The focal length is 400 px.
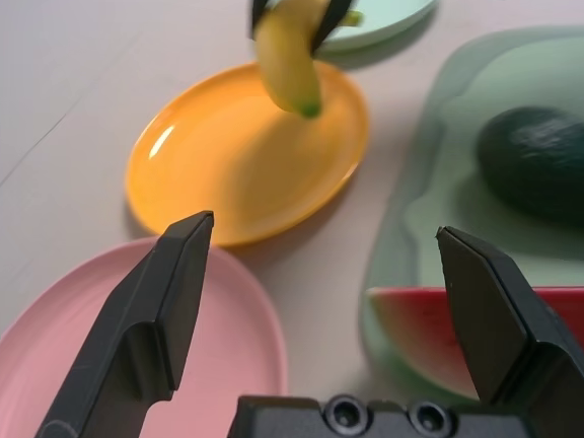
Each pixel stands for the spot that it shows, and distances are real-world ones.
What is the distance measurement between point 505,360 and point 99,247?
0.985 ft

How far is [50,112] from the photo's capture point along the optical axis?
44.5 cm

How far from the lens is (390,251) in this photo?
25.5 centimetres

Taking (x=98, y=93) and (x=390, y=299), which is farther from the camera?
(x=98, y=93)

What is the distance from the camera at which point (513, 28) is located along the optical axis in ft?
1.118

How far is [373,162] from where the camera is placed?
298mm

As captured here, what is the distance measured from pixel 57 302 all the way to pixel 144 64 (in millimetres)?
296

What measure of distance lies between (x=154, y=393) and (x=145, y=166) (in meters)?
0.279

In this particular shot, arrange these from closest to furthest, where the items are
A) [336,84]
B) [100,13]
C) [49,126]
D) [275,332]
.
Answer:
[275,332] → [336,84] → [49,126] → [100,13]

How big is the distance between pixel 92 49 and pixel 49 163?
0.661 ft

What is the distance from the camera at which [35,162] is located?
0.396m

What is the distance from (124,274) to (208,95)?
18.9cm

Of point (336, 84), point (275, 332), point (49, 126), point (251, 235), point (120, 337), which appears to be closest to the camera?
point (120, 337)

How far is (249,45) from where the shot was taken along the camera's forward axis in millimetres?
420

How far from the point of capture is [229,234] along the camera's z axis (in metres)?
0.284

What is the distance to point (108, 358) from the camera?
70 millimetres

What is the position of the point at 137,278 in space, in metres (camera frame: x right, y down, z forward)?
(-0.034, 0.013, 0.088)

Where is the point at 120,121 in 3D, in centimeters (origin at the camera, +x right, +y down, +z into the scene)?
(-17.3, -9.9, 40.2)

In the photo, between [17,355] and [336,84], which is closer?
[17,355]

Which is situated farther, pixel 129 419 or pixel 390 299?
pixel 390 299

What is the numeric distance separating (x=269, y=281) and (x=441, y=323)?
126 millimetres

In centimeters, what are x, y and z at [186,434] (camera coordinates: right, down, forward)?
(-5.9, 11.9, 22.3)

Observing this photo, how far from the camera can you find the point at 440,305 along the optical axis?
15.9 centimetres
